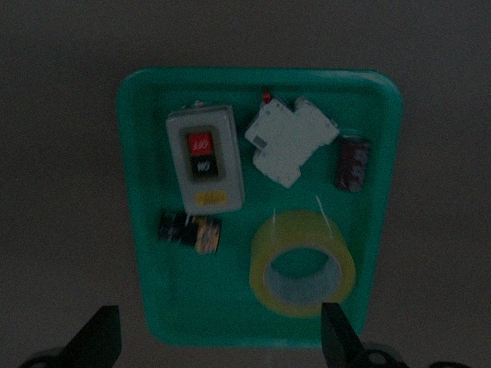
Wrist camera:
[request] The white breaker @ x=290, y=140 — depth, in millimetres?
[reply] about 312 mm
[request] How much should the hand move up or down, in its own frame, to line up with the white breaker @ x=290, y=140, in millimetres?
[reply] up 87 mm
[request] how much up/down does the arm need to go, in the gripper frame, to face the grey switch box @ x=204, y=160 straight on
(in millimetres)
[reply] up 68 mm
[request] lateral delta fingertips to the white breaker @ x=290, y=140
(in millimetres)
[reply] right 53 mm
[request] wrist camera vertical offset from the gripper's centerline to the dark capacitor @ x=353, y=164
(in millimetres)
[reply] up 64 mm
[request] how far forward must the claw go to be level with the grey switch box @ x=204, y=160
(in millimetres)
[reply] about 148 mm
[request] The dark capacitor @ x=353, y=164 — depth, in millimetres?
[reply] about 327 mm
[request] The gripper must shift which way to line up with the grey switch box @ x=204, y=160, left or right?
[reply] left
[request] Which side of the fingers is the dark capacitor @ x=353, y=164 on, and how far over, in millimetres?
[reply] right 115 mm
